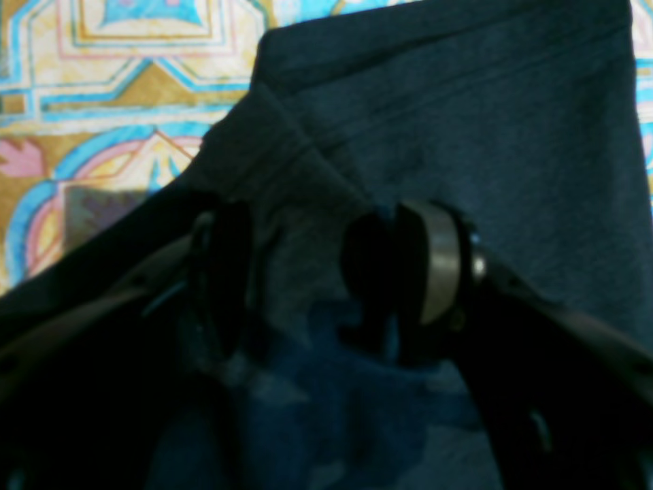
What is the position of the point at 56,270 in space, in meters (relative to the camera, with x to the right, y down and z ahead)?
(-0.076, 0.007, 0.105)

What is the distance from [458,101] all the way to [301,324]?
99mm

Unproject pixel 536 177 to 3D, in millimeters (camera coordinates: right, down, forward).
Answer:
(82, -26, 142)

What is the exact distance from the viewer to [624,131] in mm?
149

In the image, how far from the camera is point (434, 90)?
5.29 inches

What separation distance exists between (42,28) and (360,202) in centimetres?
10.8

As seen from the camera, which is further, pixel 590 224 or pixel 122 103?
pixel 590 224

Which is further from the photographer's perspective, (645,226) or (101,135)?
(645,226)

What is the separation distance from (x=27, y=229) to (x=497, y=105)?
6.38 inches

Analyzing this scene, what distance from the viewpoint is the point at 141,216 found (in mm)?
112

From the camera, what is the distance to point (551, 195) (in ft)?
0.470

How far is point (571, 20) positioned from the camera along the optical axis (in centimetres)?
14.4

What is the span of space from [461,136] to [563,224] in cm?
5.5

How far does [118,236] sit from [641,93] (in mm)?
212

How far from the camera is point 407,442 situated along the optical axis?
0.116 meters

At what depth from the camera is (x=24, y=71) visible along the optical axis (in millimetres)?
110

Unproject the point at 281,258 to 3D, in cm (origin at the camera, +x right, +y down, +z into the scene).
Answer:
(-1.3, 0.4, 11.0)

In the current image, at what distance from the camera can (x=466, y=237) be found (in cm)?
8.4

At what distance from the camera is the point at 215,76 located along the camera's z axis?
4.75 inches

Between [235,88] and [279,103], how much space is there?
1.5 cm

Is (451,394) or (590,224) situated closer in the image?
(451,394)
